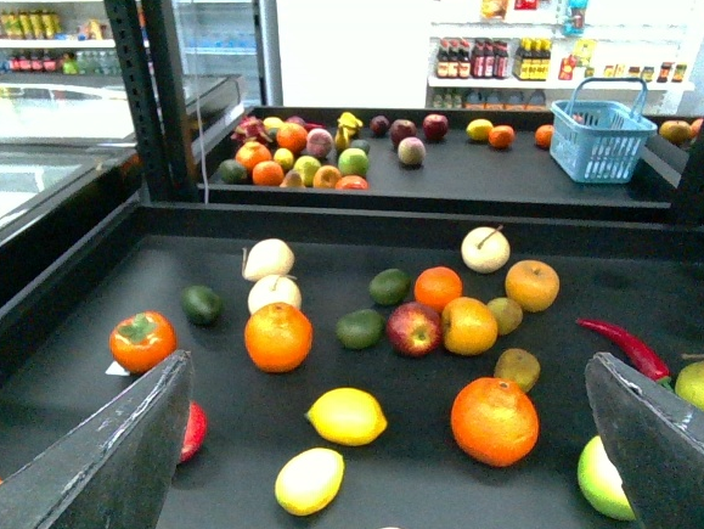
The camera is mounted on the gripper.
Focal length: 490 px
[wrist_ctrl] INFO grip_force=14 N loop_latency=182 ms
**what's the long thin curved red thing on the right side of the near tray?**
It's a red chilli pepper.

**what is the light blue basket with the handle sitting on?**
the black display counter at the back

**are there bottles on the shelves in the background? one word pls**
Yes

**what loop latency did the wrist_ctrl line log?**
The logged loop latency was 182 ms.

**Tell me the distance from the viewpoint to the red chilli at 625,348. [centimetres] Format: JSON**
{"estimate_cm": 71.5}

